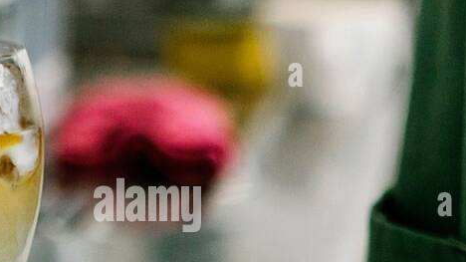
Q: What's the camera's distance to the pink cloth at x=145, y=133 in centimeters? A rough figure will do. Spell it out.
A: One hundred eighteen centimetres
Q: I'm trying to tell which is farther from the camera, the spot at pixel x=168, y=112 or the spot at pixel x=234, y=63.
A: The spot at pixel x=234, y=63
Q: Guess how far the spot at pixel x=162, y=131 is from the lens. [centimeters] A rough figure will do. Spell it out.
A: One hundred eighteen centimetres
Q: How far is the spot at pixel x=139, y=130 from where the picture was taken in centimeters? A rough figure will do. Spell it out.
A: One hundred nineteen centimetres
Q: Between the spot at pixel x=234, y=63 and the pink cloth at x=145, y=133, what's the distance in centimeters? A rough figure will do. Spell it out.
A: Forty centimetres
